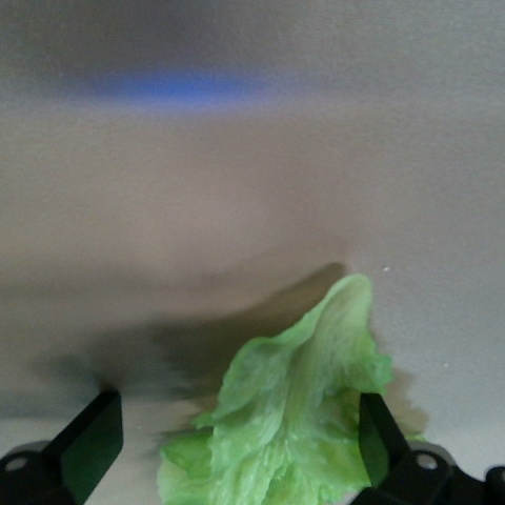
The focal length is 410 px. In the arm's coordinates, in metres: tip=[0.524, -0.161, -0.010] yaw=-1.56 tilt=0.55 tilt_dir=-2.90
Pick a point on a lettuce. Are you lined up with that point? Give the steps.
Lettuce: pixel (277, 442)
Where the gripper would land: (245, 402)
Error right in the picture: about 0.010 m
Error up in the picture: about 0.002 m
Picture right, in the arm's axes = (cos(yaw), sin(yaw)) = (cos(-1.56), sin(-1.56)) = (0.011, -1.000)
Picture up, in the arm's axes = (-sin(yaw), cos(yaw)) = (1.000, 0.011)
Move = error right * picture right + error up * picture up = 0.010 * (0.011, -1.000) + 0.002 * (1.000, 0.011) = (0.002, -0.010) m
New position = tip + move = (0.524, -0.161) + (0.002, -0.010) = (0.526, -0.171) m
Length of the move = sqrt(0.002^2 + (-0.010)^2) = 0.010 m
Lined up (within 0.02 m)? 0.010 < 0.02, so yes
